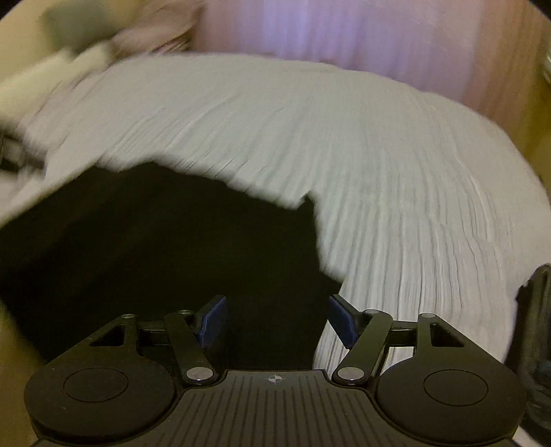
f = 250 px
in the picture how much farther away pixel x=385, y=128 is than pixel x=351, y=262
Report lengths in meters. Leave out the unit. -> 0.218
Which one's nearer, pixel x=324, y=141 or pixel x=423, y=262? -> pixel x=423, y=262
depth of pixel x=407, y=138
Report lengths in meters. Leave out the unit. -> 0.487
Determine the distance from pixel x=324, y=141 to pixel x=407, y=138. Report lengths in meters. Leave out the unit. -> 0.216
For pixel x=377, y=191 and pixel x=354, y=229, which is farther from the camera? -> pixel x=377, y=191
How far from pixel x=385, y=128 is pixel x=351, y=262, in meters? Leave out the unit. -> 0.389
Pixel x=377, y=191 and pixel x=354, y=229: distance, in meters? Leave out the unit. -> 0.096
